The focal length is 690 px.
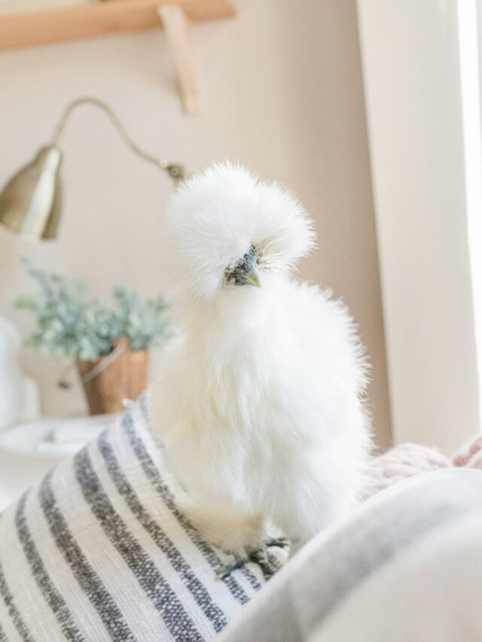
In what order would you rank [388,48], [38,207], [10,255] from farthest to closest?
1. [10,255]
2. [38,207]
3. [388,48]

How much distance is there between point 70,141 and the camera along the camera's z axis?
161cm

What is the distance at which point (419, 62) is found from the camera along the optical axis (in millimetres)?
1027

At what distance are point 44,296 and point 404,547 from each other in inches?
50.1

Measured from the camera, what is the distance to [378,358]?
1535mm

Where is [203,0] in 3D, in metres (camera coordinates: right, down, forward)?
(-0.07, -0.64, 1.38)

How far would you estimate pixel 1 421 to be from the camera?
152 cm

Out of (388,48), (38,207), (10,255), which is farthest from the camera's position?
(10,255)

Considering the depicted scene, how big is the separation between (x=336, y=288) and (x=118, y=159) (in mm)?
590

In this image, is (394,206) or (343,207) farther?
(343,207)

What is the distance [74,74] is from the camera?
1599 millimetres

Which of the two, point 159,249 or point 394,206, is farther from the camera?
point 159,249

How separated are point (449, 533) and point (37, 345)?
125cm

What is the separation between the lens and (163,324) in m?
1.41

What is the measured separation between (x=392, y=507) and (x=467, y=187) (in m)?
0.69

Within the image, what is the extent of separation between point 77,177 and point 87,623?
4.16ft

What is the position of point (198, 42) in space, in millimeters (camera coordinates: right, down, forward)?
(-95, -621, 1529)

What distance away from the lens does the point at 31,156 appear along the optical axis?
165cm

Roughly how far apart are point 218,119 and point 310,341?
1.13 meters

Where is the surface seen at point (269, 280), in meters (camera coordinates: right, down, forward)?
(0.02, -0.03, 0.51)

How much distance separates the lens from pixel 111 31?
1524mm

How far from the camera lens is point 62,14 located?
1.37 metres
